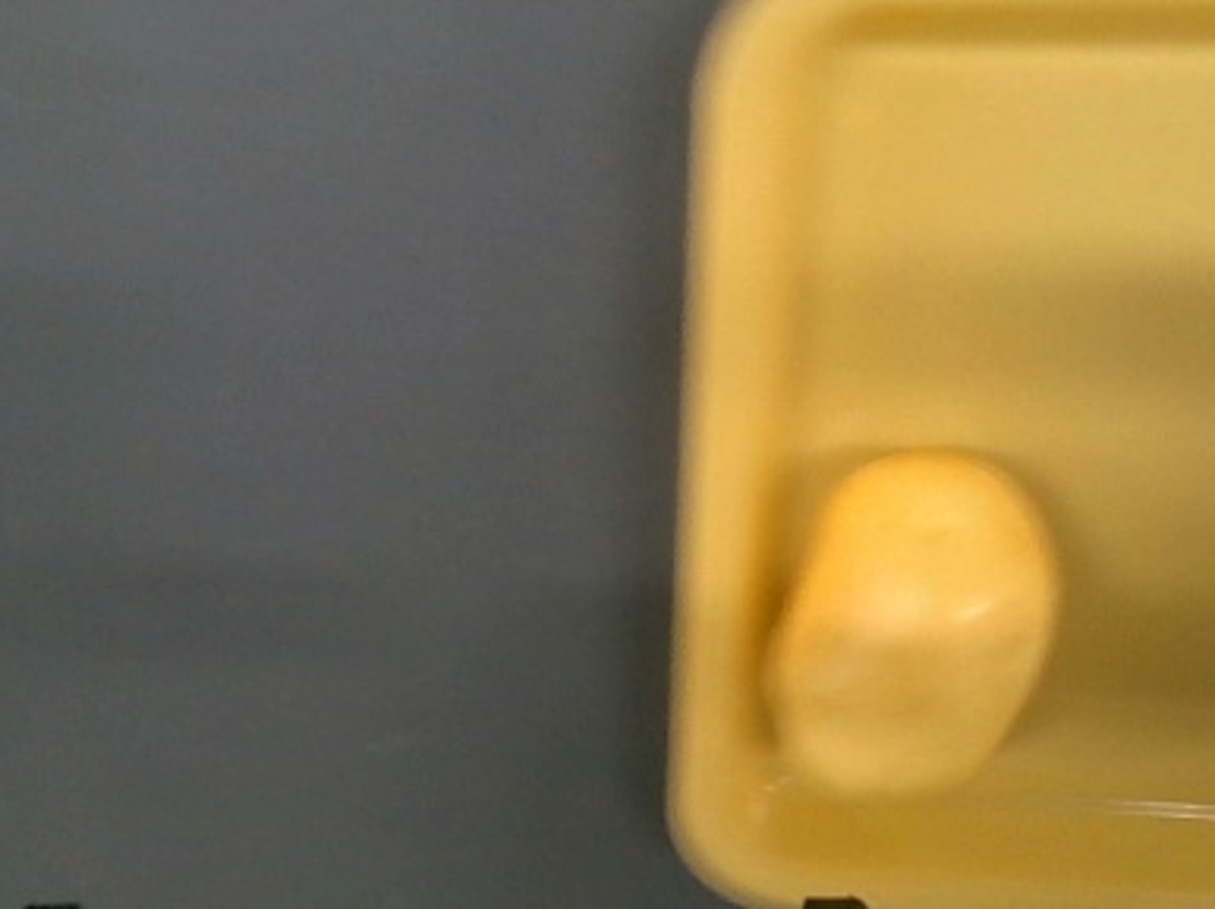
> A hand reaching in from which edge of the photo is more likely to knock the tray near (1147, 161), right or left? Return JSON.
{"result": "right"}
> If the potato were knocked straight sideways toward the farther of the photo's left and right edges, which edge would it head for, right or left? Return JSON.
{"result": "left"}
